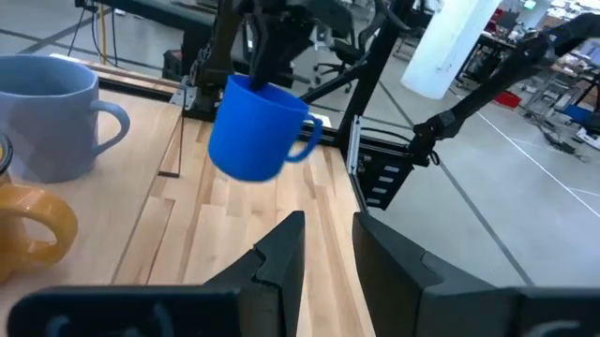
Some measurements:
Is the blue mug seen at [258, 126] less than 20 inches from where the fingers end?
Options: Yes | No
Yes
